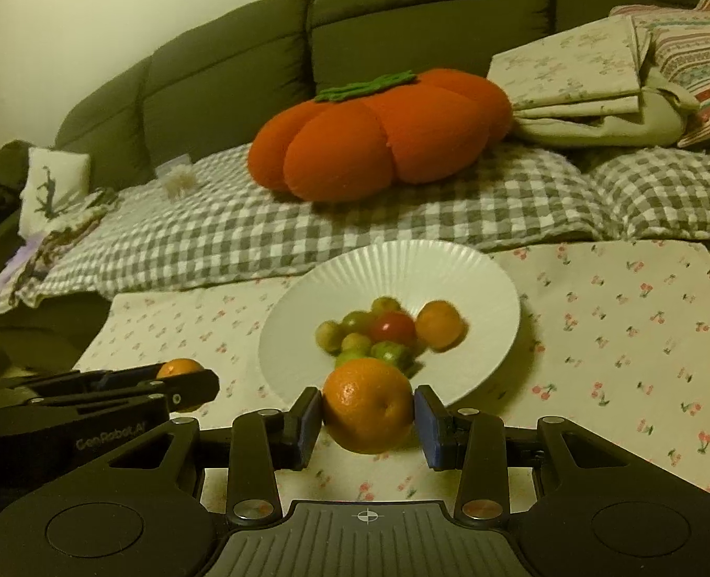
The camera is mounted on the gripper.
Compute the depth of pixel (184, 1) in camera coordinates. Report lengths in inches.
36.8
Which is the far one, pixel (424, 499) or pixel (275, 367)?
pixel (275, 367)
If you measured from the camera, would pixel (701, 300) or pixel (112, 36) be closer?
pixel (701, 300)
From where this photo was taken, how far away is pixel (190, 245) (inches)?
20.1
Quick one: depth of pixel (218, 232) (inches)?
19.8
